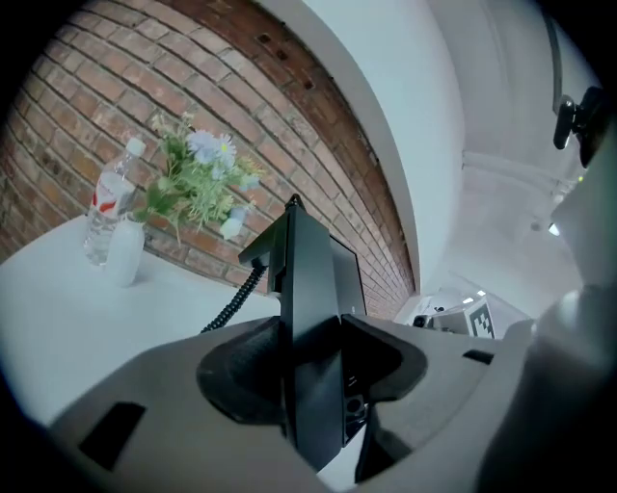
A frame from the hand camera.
distance camera to point 383,204 (millimeters) ... 698
point 418,142 or point 200,313 in front ... point 200,313
point 186,313 camera range (millimeters) ... 232
